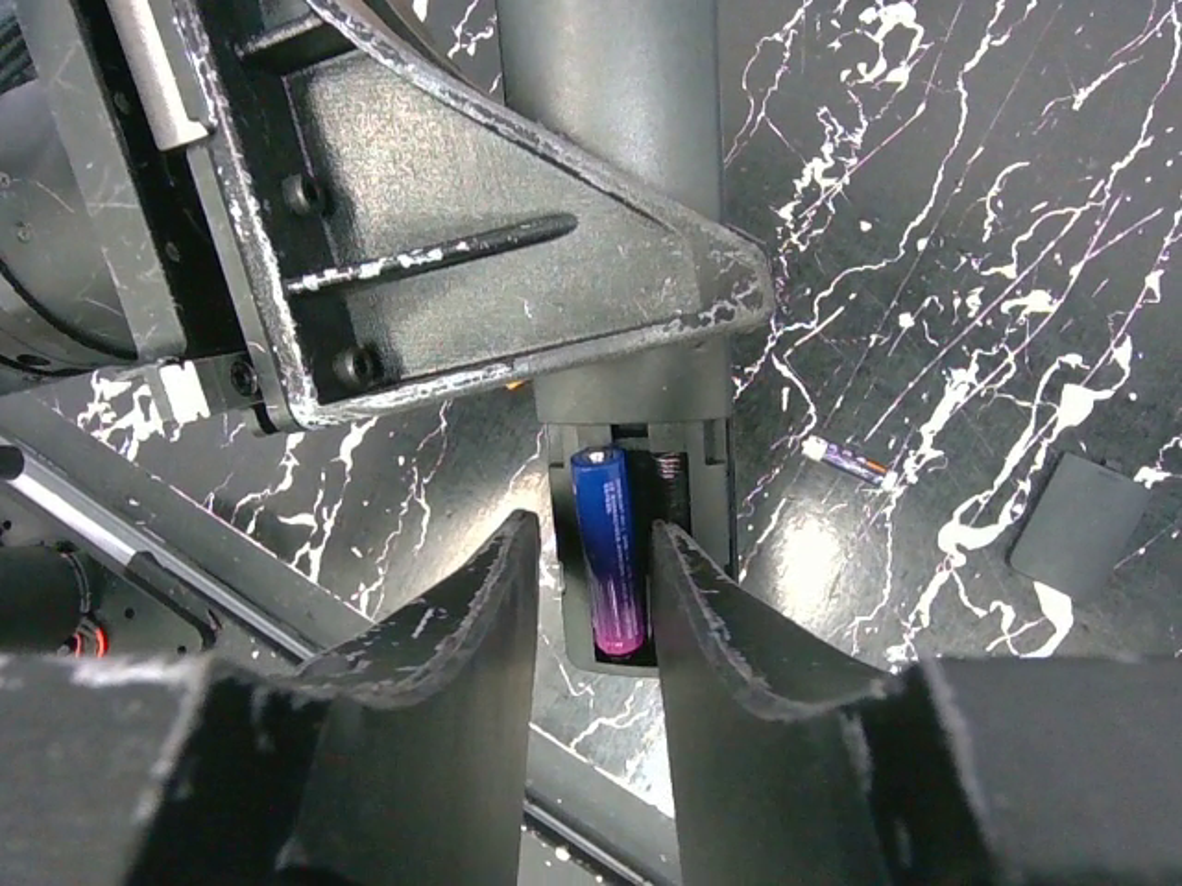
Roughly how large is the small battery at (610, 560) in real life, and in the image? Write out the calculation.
Physical size ≈ 4.3 cm
Endpoints: (596, 447), (623, 654)
Size in pixels = √((623 − 596)² + (654 − 447)²) = 209 px
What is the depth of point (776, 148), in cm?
34.9
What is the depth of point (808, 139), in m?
0.346
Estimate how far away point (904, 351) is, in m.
0.331
